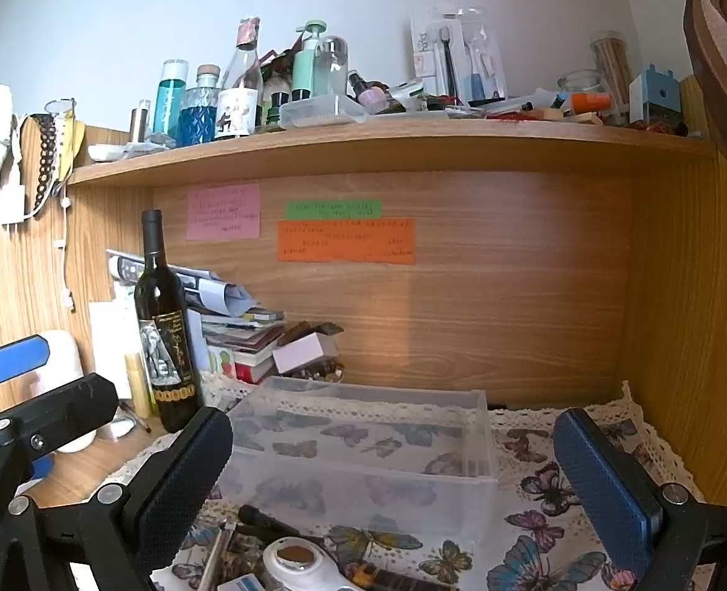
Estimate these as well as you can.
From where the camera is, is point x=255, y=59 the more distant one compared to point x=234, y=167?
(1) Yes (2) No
(2)
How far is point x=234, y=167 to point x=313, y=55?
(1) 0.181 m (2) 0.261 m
(1)
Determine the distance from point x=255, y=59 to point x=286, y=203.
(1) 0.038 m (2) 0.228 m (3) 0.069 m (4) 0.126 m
(2)
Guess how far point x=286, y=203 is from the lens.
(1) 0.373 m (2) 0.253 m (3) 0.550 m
(3)
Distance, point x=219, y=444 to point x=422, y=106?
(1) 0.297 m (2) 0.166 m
(1)
